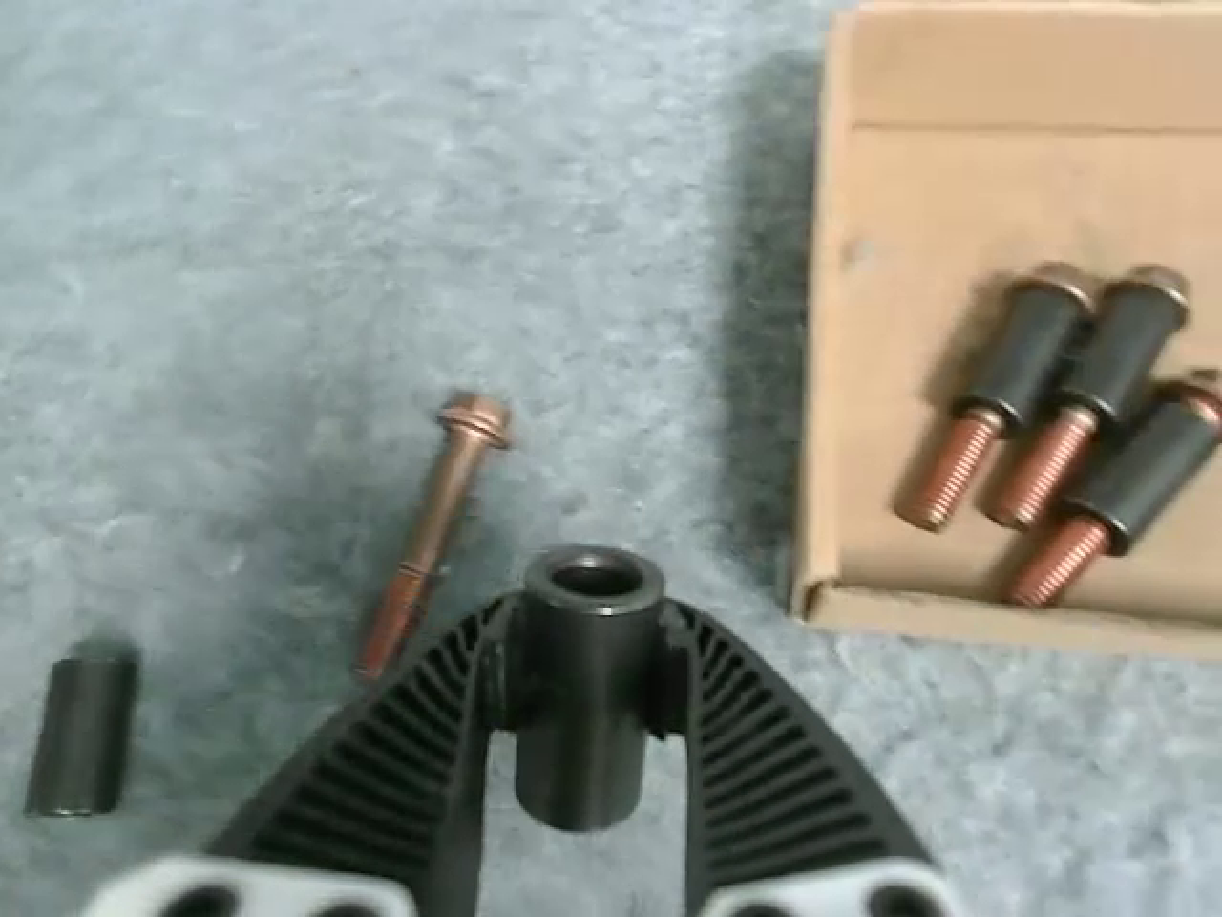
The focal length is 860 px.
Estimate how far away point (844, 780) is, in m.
0.087
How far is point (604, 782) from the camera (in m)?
0.117
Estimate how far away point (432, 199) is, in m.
0.263
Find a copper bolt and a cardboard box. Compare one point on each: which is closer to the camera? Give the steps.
Copper bolt: at (472, 419), depth ≈ 21.5 cm
Cardboard box: at (1003, 138), depth ≈ 25.0 cm
Comparison: 21.5 < 25.0
Closer: copper bolt
